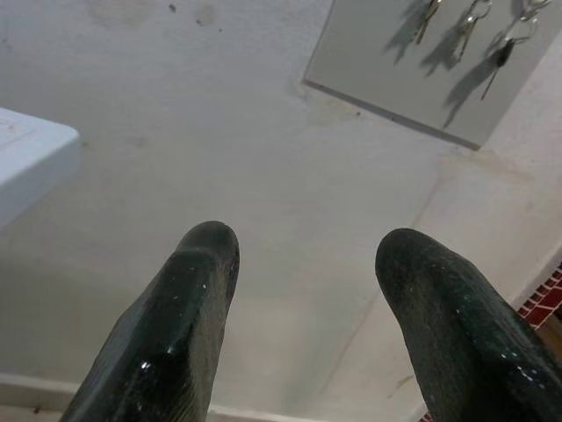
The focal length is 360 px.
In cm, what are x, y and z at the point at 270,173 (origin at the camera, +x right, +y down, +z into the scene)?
(-1.8, -5.4, 53.6)

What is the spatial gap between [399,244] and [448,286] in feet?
0.089

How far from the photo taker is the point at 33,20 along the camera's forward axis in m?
0.422

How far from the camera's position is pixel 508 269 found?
2.218 ft

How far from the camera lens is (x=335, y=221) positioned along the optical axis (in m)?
0.586

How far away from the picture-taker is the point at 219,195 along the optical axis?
55.0cm

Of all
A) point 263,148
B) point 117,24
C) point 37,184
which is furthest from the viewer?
point 263,148

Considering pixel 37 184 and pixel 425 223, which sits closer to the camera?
pixel 37 184

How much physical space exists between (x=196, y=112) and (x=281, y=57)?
0.441 feet

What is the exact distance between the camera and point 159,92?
470mm

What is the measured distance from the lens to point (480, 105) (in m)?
0.498

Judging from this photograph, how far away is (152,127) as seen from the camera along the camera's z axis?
0.493 meters

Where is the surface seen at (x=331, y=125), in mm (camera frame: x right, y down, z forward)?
(68, -119, 502)

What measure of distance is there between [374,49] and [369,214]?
0.816 ft

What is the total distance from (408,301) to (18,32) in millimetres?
540

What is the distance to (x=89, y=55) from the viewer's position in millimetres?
444

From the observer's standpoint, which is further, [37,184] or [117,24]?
[117,24]

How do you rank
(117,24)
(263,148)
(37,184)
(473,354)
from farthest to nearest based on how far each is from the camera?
(263,148)
(117,24)
(37,184)
(473,354)

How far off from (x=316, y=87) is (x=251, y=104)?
0.090m

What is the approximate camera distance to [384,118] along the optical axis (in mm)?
499

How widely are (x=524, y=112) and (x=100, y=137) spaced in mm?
604

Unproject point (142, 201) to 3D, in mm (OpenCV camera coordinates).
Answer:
(-215, -13, 548)

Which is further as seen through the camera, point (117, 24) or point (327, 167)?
point (327, 167)
